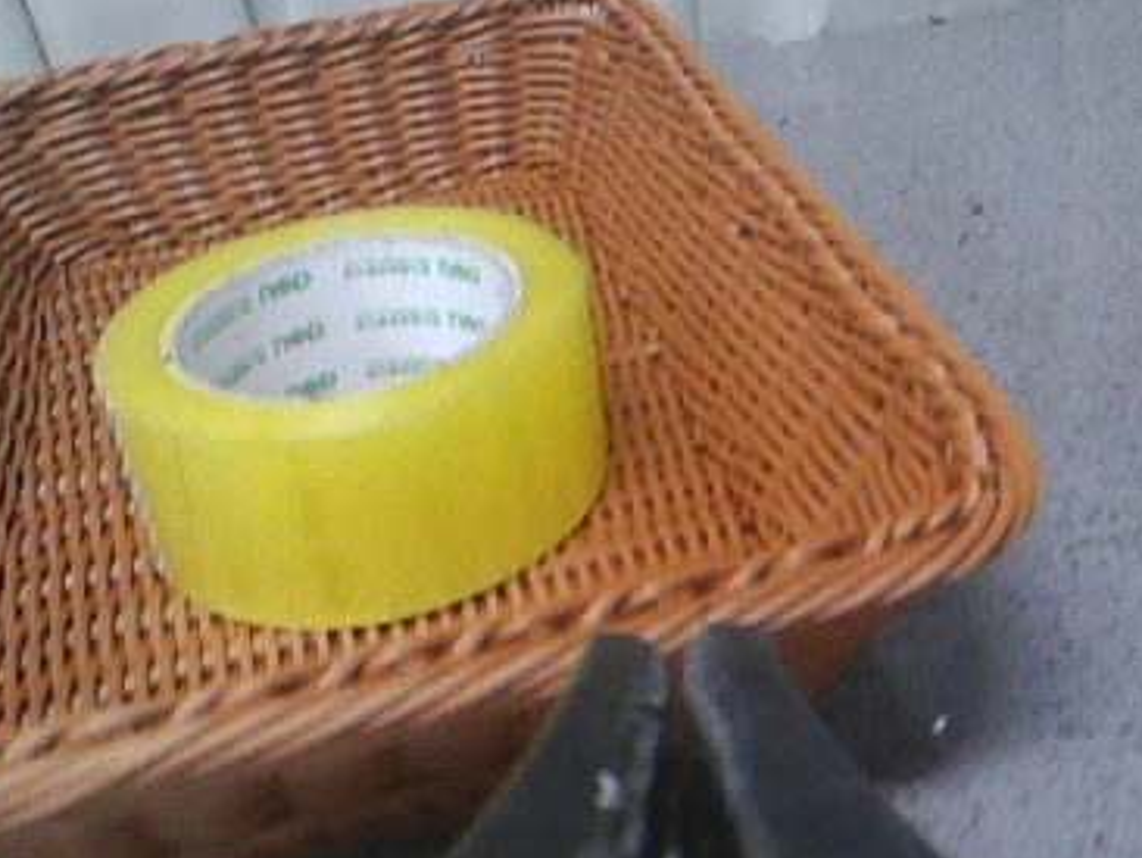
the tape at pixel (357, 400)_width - 10.1 centimetres
